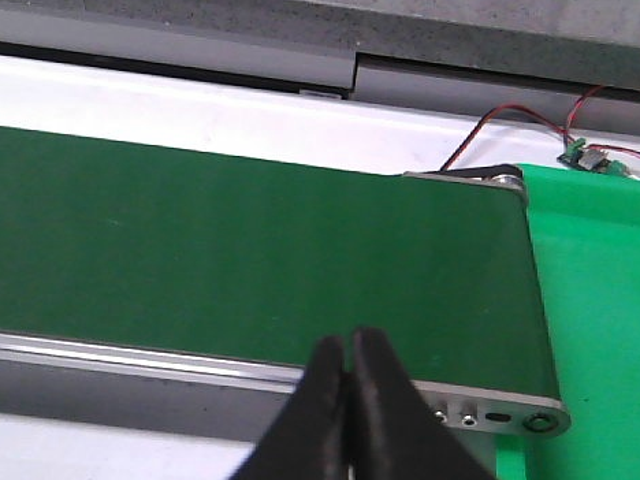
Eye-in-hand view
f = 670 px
Between the small circuit board near (591, 157) and the spot at (110, 395), the one closer to the camera is the spot at (110, 395).
Of the two, the spot at (6, 114) and the spot at (84, 342), the one nearest the camera is the spot at (84, 342).
The spot at (532, 298) lies at a distance from the small circuit board near (591, 157) of about 0.22 m.
Measured from the camera, the farther of the spot at (394, 220) and the spot at (185, 41) is the spot at (185, 41).
In this image, the depth of the spot at (29, 234) is roughly 0.36 m.
